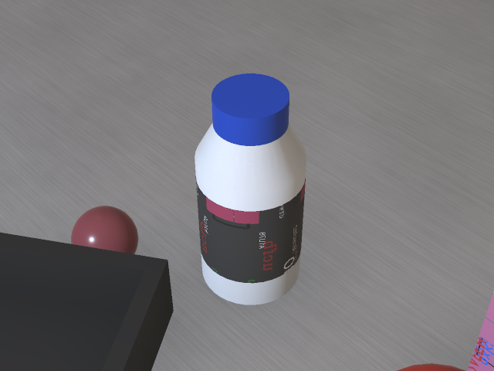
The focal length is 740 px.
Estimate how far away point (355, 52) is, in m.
0.489
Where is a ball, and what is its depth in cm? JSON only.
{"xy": [106, 230], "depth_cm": 32.6}
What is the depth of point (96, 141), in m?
0.419
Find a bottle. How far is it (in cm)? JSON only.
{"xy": [250, 192], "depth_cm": 28.5}
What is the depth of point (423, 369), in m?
0.245
